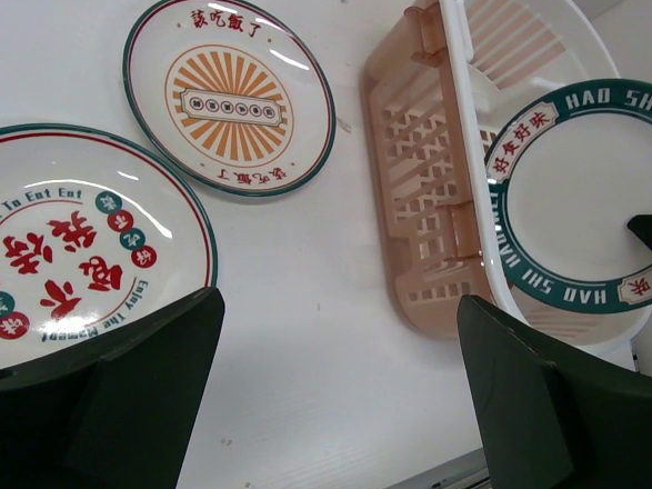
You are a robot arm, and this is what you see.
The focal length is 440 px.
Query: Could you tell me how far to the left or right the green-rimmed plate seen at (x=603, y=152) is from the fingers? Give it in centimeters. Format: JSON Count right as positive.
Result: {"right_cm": 21.7}
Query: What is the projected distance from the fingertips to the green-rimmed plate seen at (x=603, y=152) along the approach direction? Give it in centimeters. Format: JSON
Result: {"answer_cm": 22.1}
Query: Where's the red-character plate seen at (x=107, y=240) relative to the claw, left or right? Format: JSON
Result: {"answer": "left"}
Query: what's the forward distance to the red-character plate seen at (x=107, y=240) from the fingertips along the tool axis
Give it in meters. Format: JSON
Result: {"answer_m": 0.130}
